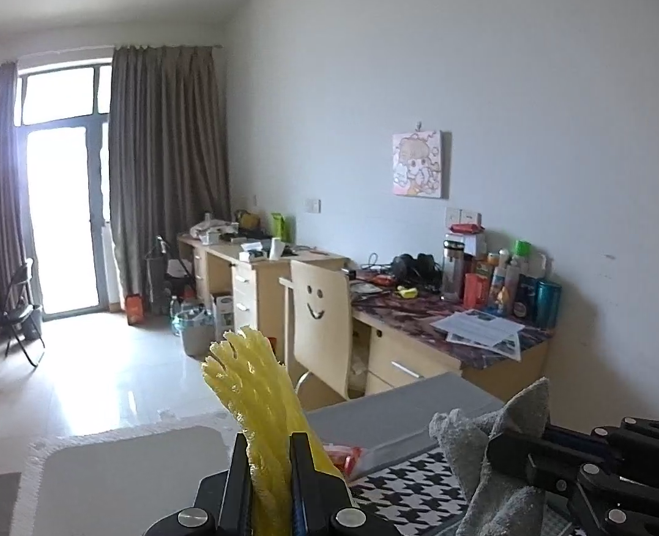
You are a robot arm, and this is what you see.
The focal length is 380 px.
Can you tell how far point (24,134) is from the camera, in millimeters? 2571 millimeters from the camera.
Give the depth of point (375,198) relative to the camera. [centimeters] It's 188.8 centimeters away.
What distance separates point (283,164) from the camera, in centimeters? The camera is 268.2 centimeters from point (283,164).
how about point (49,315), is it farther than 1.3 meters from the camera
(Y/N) Y
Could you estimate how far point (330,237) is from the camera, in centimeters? Depth: 226.6 centimeters.
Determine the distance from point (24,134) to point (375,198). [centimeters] About 327.2 centimeters, straight-line.
